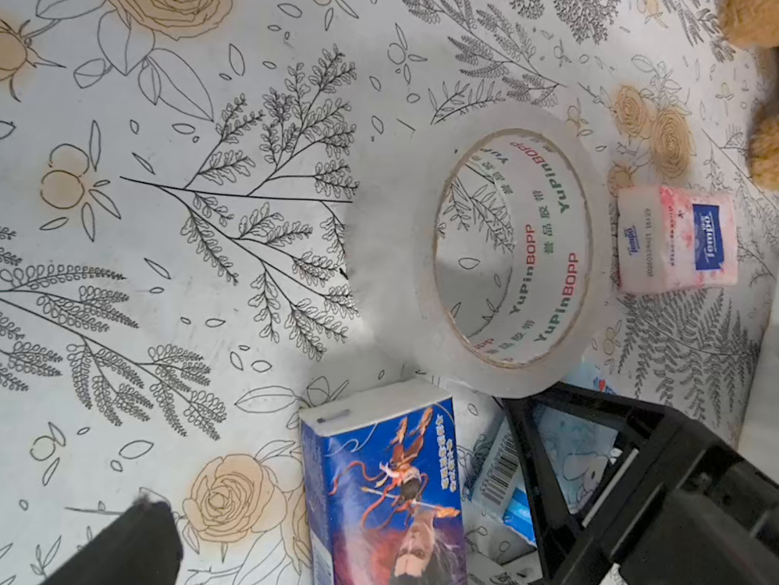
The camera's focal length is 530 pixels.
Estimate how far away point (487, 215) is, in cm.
23.9
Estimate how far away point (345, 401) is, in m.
0.190
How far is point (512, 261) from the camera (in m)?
0.245
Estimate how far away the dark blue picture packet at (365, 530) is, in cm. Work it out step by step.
Physical span ≈ 5.2 cm
Edges: (311, 535), (462, 522)
Apparent span = √((462 − 311)² + (535 − 522)²) = 152 px
Distance from the camera = focal length × physical span / apparent span = 530 × 5.2 / 152 = 18.1 cm
